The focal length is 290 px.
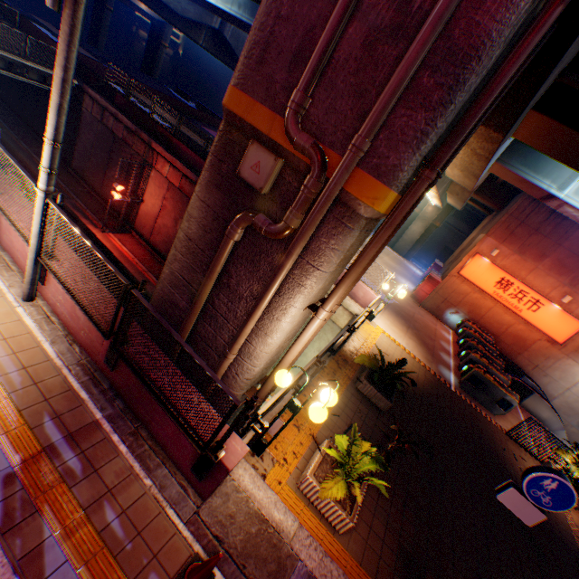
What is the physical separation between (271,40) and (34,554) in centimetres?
711

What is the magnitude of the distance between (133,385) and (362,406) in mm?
5883

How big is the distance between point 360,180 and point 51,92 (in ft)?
97.6

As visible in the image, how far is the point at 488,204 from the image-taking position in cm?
2006

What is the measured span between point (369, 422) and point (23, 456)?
696 cm

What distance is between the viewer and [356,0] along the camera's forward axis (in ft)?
11.2

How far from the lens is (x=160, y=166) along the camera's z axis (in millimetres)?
18062

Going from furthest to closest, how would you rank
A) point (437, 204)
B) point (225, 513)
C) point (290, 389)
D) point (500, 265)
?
point (437, 204), point (500, 265), point (290, 389), point (225, 513)

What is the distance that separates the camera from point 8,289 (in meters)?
5.57

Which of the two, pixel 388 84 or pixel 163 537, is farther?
pixel 163 537

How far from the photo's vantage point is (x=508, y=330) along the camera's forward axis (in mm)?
17875

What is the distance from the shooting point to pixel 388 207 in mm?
4332

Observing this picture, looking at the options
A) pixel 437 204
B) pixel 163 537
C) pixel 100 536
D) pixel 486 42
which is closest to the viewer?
pixel 486 42

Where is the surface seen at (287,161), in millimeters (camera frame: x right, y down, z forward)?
(-35, -1954, 4418)

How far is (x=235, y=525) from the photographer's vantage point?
435cm

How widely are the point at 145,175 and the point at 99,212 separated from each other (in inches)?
179

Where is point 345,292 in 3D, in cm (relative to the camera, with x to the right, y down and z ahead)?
(104, 6, 539)

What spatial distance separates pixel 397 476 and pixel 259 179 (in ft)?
23.3

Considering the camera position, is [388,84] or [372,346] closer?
[388,84]

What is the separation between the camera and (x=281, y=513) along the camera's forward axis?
4715 mm

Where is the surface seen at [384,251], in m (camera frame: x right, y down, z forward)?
(9.91, -3.99, 30.06)

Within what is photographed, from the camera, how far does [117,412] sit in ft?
15.8

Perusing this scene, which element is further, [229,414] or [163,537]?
[163,537]
